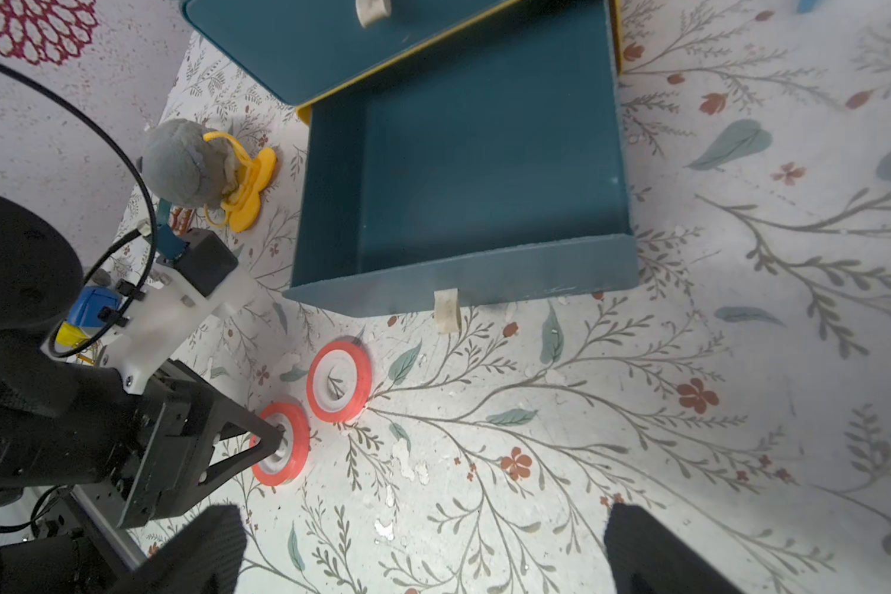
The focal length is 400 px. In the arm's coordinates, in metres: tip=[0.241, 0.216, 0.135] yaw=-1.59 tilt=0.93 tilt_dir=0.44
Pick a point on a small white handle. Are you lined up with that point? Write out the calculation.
Small white handle: pixel (375, 9)
Going straight down, the gripper lands at: (554, 492)
Error right in the picture: about -0.029 m
Error up in the picture: about 0.184 m
Picture right, in the arm's axes = (cos(yaw), sin(yaw)) = (cos(-1.59), sin(-1.59)) = (-0.019, -1.000)
Picture up, in the arm's axes = (-sin(yaw), cos(yaw)) = (1.000, -0.019)
Move = error right * picture right + error up * picture up = -0.029 * (-0.019, -1.000) + 0.184 * (1.000, -0.019) = (0.185, 0.026) m
Target = tip + move = (0.241, 0.216) + (0.185, 0.026) = (0.426, 0.242) m
Length of the move = sqrt(0.185^2 + 0.026^2) = 0.187 m
Lined up (within 0.02 m)? 0.187 >= 0.02, so no
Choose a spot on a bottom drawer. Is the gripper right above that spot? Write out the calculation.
Bottom drawer: pixel (465, 171)
Going straight down, the gripper lands at: (554, 492)
Error right in the picture: about -0.039 m
Error up in the picture: about 0.183 m
Picture right, in the arm's axes = (cos(yaw), sin(yaw)) = (cos(-1.59), sin(-1.59)) = (-0.019, -1.000)
Picture up, in the arm's axes = (-sin(yaw), cos(yaw)) = (1.000, -0.019)
Move = error right * picture right + error up * picture up = -0.039 * (-0.019, -1.000) + 0.183 * (1.000, -0.019) = (0.184, 0.036) m
Target = tip + move = (0.241, 0.216) + (0.184, 0.036) = (0.425, 0.252) m
Length of the move = sqrt(0.184^2 + 0.036^2) = 0.187 m
Lined up (within 0.02 m)? 0.187 >= 0.02, so no
